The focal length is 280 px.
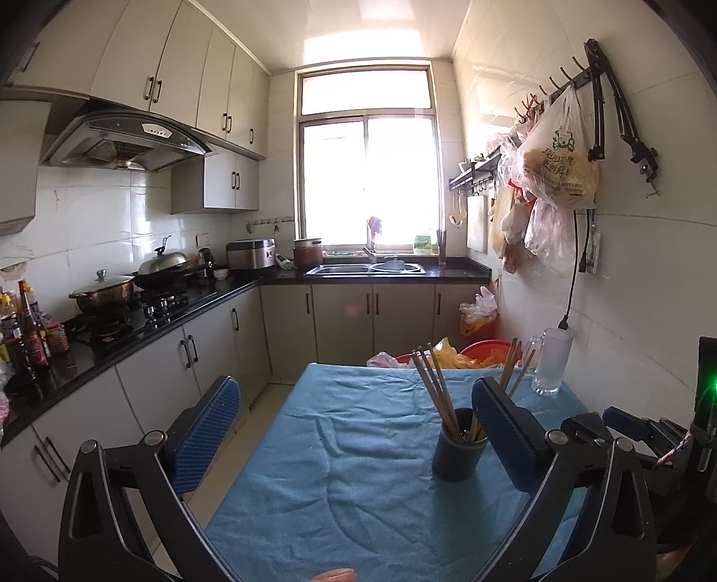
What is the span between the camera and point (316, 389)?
0.623 meters

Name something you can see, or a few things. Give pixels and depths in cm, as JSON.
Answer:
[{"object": "holder", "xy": [460, 443], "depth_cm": 32.2}]

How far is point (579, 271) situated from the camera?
606mm

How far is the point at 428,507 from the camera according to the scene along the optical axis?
30.3 centimetres

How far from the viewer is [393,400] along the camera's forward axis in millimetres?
577

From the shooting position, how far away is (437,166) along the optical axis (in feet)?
6.292

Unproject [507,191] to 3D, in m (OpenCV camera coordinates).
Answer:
(0.658, -0.466, 1.008)

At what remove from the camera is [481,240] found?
1560 mm

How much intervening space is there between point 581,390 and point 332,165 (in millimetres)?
2204

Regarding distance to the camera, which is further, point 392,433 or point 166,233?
point 166,233

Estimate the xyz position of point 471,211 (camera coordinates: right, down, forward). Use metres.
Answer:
(0.782, -0.594, 1.702)

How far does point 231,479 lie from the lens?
1.006 metres

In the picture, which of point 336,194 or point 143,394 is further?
point 336,194

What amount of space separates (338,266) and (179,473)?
195.4 centimetres

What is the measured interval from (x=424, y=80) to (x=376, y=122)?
625mm

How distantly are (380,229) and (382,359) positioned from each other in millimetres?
1047

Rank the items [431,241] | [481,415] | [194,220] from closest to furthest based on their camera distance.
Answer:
1. [481,415]
2. [194,220]
3. [431,241]

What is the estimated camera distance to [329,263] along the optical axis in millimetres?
2109
